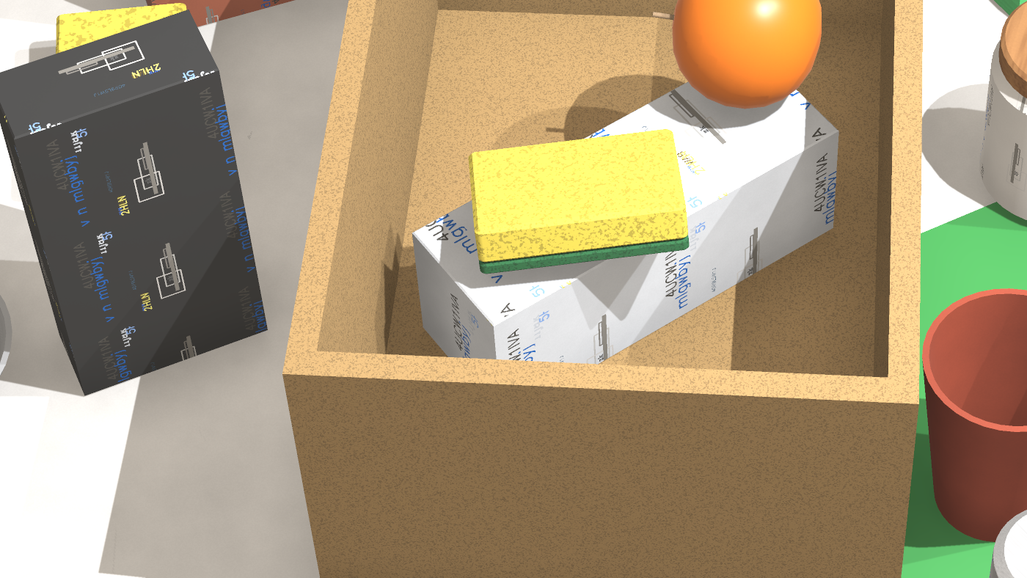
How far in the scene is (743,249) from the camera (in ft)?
4.627

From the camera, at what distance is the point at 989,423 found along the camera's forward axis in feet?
4.094

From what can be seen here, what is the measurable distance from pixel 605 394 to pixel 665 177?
0.171 metres

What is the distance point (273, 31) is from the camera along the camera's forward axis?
1555 mm

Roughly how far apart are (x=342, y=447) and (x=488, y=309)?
12.7 cm

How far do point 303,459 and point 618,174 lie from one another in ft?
0.676

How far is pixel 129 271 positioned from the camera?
1.356 metres

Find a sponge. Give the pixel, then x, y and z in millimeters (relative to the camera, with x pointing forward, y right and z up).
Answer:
(577, 201), at (1322, 29, 40)

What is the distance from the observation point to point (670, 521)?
125.8 centimetres

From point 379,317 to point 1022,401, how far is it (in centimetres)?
30.3

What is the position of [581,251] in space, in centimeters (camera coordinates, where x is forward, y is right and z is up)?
(132.5, 3.1, 1.7)

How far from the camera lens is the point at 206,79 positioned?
128.3 centimetres

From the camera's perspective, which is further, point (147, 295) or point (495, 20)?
point (495, 20)

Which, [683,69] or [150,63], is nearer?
[150,63]

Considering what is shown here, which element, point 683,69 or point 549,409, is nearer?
point 549,409

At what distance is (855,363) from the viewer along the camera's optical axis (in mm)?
1396

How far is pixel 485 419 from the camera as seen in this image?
1211 millimetres

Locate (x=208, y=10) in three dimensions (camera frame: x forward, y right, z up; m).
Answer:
(1.552, -0.162, 0.148)
